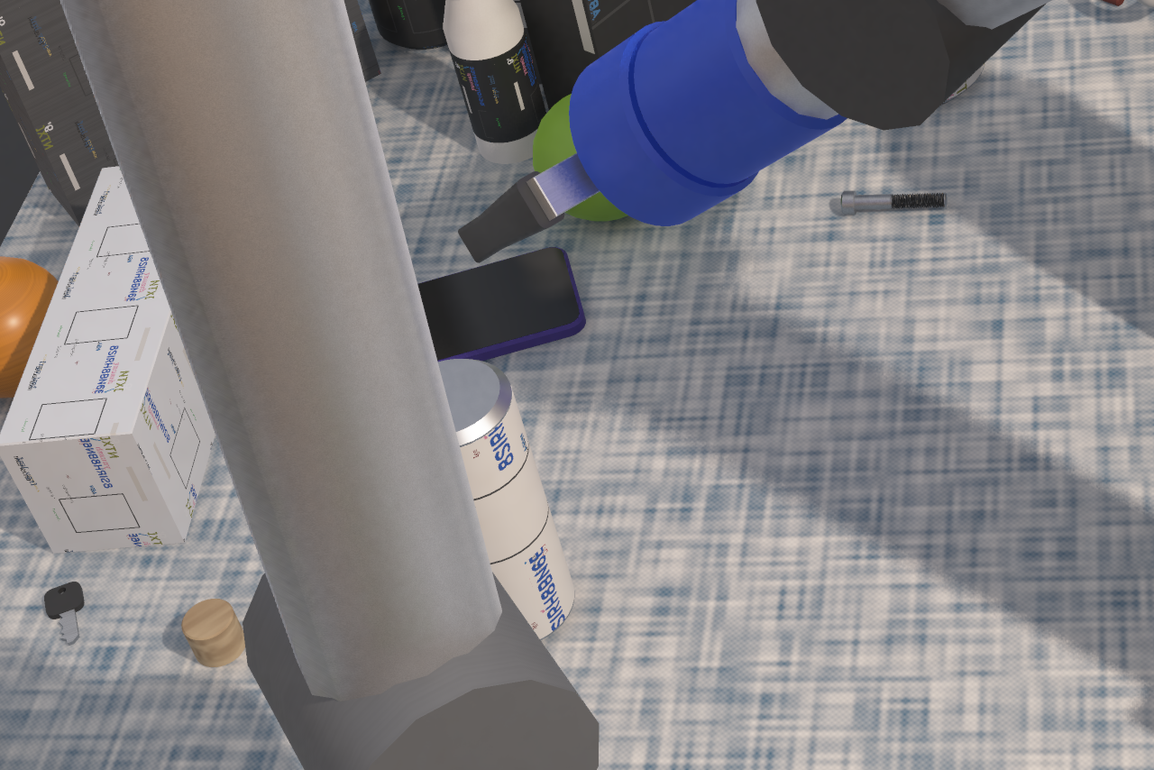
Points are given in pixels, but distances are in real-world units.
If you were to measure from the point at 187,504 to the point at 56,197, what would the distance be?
30.5 cm

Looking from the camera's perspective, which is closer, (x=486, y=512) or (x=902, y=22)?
(x=902, y=22)

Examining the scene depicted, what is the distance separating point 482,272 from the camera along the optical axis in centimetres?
115.0

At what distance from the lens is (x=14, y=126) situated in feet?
9.567

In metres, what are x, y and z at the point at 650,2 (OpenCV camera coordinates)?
(0.040, -0.210, 1.199)

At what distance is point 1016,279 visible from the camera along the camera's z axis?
107.3 centimetres

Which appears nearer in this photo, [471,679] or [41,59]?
[471,679]

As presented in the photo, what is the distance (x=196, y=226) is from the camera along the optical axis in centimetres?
55.1

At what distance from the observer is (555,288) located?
1.128 m

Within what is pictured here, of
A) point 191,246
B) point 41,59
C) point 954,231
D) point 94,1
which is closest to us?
point 94,1

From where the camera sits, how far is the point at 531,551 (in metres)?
0.930

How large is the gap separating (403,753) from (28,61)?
0.656 m

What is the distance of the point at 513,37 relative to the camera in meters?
1.181

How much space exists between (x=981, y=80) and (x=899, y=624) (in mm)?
385

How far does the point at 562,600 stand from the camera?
96.1 cm

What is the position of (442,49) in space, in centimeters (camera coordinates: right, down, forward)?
(-8.2, -20.4, 132.8)

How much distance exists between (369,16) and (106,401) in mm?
429
